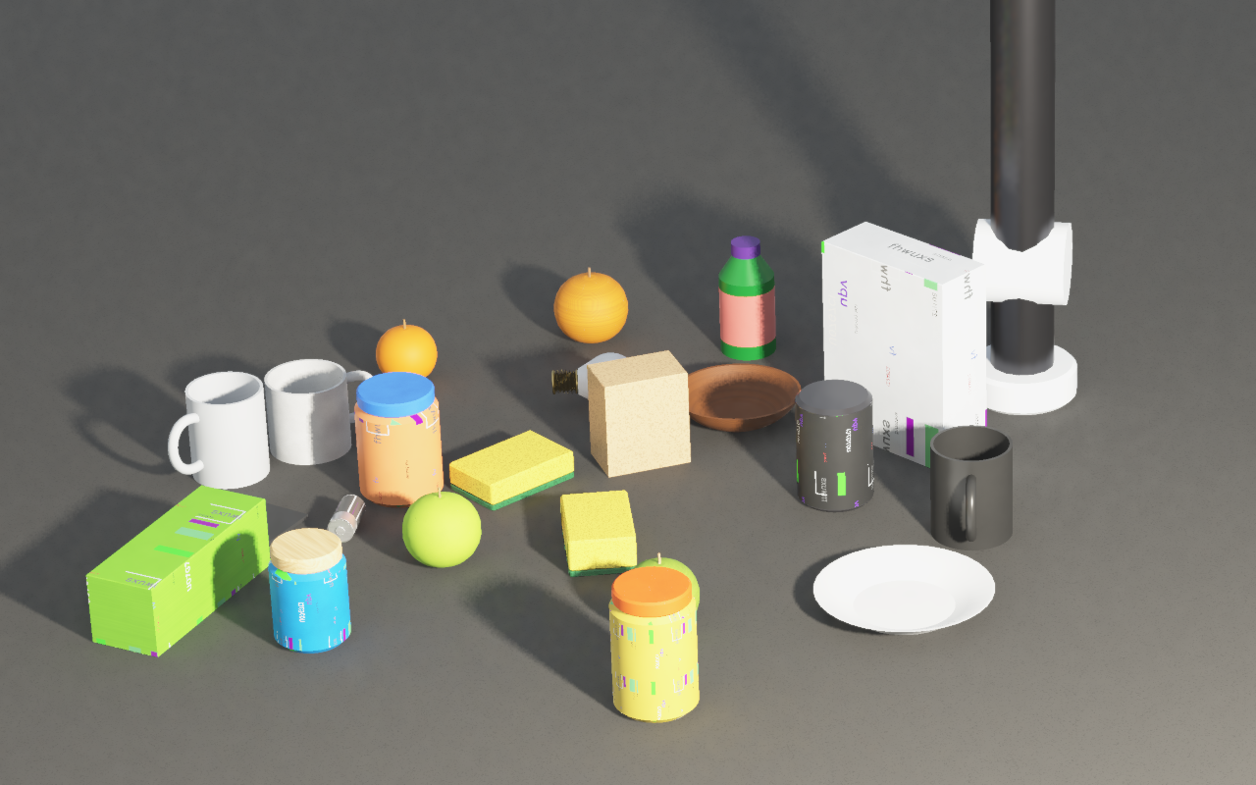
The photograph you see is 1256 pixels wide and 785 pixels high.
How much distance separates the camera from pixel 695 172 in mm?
4934

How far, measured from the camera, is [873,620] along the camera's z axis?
13.041ft

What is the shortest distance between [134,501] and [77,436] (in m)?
0.17

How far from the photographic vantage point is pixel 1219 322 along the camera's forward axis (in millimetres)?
4526

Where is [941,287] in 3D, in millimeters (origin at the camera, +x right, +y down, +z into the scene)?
(299, -100, 4153)

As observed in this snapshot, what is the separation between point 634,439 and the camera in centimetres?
425.1

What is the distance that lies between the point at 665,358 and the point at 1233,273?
2.344 feet

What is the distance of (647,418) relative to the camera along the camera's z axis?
4.25 metres

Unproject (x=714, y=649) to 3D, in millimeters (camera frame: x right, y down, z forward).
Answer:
(79, 233, 3947)

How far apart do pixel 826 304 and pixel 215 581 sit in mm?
679

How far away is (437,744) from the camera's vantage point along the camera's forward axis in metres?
3.81

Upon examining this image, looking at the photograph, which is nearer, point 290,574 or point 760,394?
point 290,574

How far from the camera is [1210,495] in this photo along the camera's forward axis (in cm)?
418.0

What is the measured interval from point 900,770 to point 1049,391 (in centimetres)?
70.3

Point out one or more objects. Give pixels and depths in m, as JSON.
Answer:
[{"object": "box", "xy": [178, 570], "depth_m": 3.976}, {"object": "mug", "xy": [309, 410], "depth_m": 4.284}]

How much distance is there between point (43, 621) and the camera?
13.260 ft

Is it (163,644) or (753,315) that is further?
(753,315)

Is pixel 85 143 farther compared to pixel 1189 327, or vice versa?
pixel 85 143
